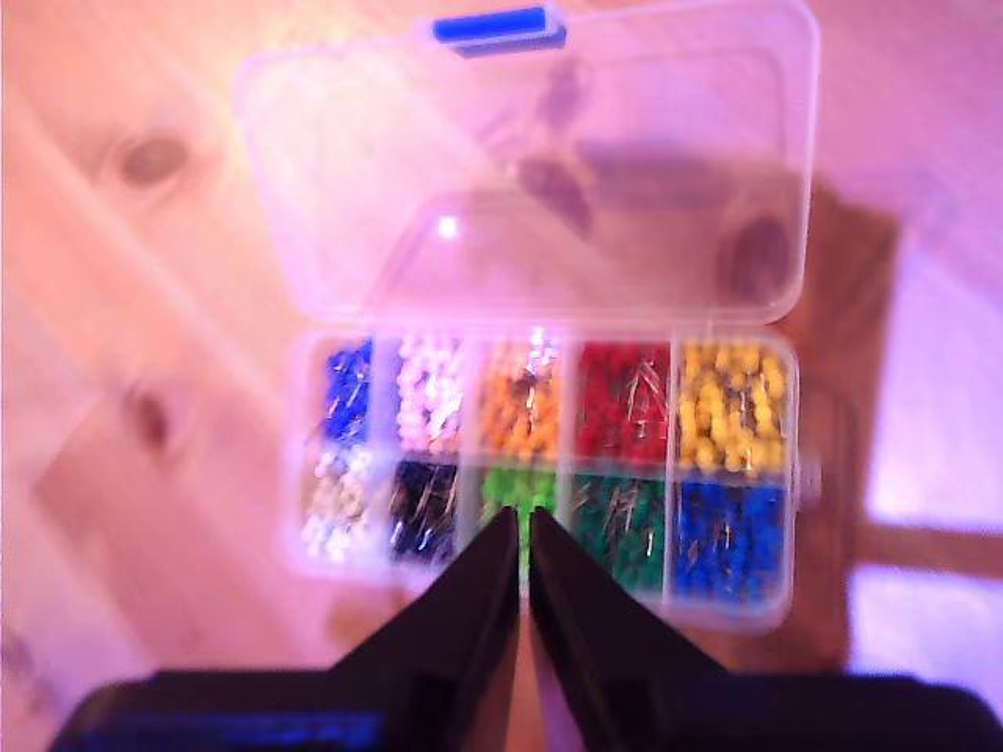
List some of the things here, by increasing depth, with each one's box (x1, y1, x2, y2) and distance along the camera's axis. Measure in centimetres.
yellow push pin: [766, 440, 785, 472], 15.9 cm
yellow push pin: [749, 439, 768, 467], 16.0 cm
yellow push pin: [766, 371, 785, 401], 16.1 cm
yellow push pin: [710, 418, 729, 446], 16.2 cm
yellow push pin: [696, 440, 718, 473], 16.2 cm
yellow push pin: [740, 346, 760, 374], 16.3 cm
yellow push pin: [713, 345, 732, 373], 16.6 cm
clear plastic organizer box: [238, 0, 818, 630], 18.6 cm

